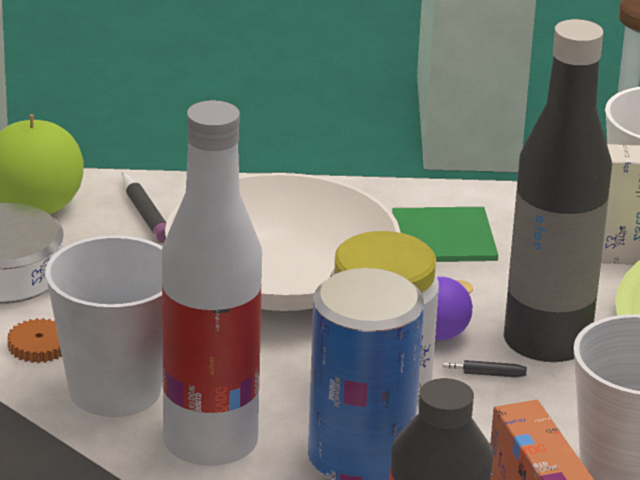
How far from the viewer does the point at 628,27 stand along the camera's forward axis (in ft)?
10.125

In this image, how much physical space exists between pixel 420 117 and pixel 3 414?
7.847 ft

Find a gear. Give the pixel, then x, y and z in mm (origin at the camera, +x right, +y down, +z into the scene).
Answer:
[34,341], at (-189, 67, 1482)

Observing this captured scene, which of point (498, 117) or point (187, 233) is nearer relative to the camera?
point (187, 233)

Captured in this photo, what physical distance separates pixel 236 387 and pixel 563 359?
0.827 ft

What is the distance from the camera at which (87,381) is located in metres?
1.412

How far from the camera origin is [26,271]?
152.2 cm

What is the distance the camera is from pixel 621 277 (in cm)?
158.9

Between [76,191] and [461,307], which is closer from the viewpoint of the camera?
[461,307]

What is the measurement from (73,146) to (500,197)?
322mm

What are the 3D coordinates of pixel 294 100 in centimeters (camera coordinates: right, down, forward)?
(-4.3, -23.7, 380.2)

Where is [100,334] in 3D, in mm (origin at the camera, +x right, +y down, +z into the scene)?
(-135, 58, 1382)

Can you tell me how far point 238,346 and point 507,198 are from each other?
0.395 metres

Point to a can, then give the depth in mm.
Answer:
(362,371), 1323 mm

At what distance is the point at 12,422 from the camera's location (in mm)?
1398

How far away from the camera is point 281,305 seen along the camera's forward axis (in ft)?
4.919

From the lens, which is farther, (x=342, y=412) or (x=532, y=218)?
(x=532, y=218)

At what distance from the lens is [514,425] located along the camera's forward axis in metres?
1.308

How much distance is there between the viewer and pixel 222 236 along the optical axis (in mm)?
1311
